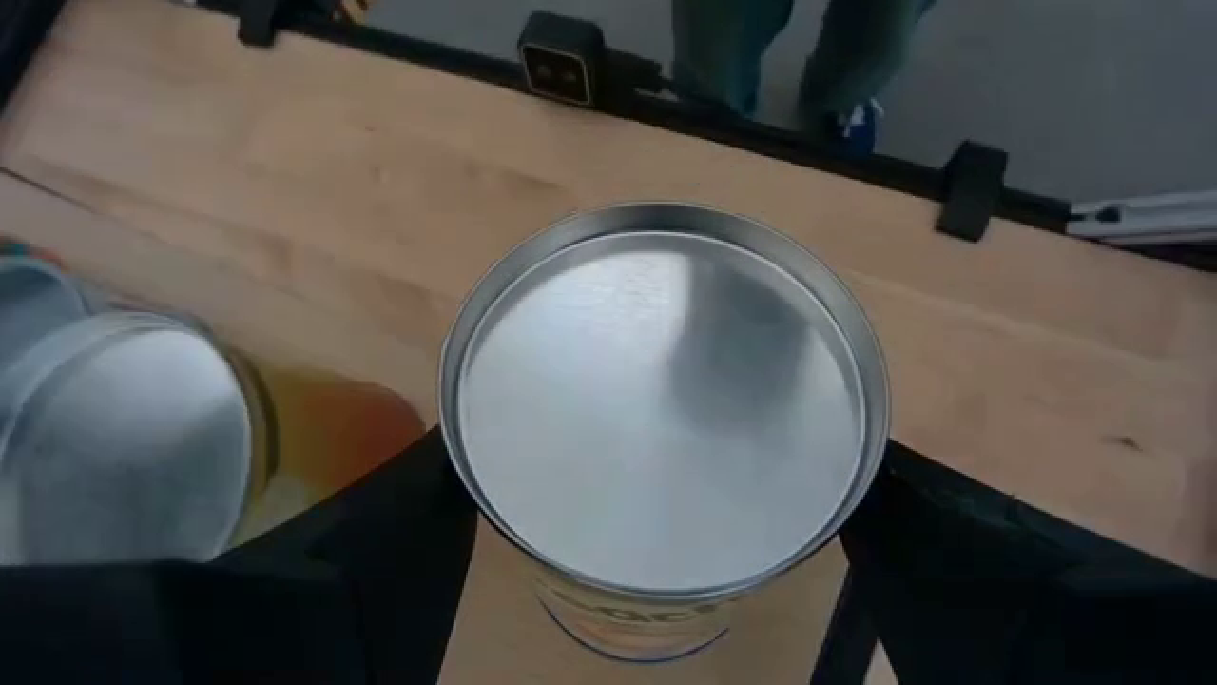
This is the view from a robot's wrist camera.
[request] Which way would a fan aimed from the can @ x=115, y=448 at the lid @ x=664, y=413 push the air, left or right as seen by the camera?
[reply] right
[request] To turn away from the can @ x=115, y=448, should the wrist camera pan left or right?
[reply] right
